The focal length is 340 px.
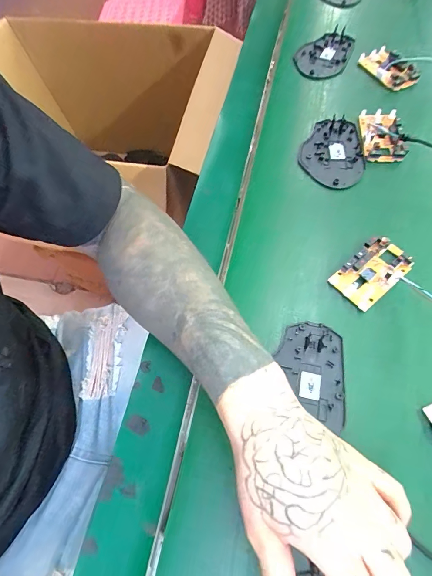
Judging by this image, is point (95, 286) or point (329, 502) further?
point (95, 286)

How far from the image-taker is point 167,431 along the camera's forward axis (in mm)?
272

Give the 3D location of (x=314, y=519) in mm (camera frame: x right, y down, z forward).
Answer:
(55, 129, 187)

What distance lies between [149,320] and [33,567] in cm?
30.9

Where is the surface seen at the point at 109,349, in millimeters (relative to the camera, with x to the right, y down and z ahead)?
(-149, 85, 467)

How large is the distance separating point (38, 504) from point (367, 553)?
359mm

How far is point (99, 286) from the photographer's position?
3.584 ft

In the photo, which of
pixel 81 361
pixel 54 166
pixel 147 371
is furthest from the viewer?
pixel 81 361

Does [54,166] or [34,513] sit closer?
[54,166]

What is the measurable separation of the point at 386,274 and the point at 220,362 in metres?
0.198

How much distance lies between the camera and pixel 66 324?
47.7cm

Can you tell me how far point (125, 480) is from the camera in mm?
257

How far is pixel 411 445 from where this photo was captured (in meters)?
0.269

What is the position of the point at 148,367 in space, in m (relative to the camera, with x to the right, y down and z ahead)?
(-0.060, 0.071, 0.297)

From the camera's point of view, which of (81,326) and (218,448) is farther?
(81,326)

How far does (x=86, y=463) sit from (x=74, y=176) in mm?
342

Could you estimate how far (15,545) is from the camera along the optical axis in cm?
35.7

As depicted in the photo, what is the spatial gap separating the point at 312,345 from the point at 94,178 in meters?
0.231

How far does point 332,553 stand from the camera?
18.3 cm

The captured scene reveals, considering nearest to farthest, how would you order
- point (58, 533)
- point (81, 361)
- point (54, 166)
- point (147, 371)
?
1. point (54, 166)
2. point (147, 371)
3. point (58, 533)
4. point (81, 361)

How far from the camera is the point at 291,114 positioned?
468mm

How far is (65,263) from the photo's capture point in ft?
3.410

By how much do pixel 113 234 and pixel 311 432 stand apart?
0.216 meters
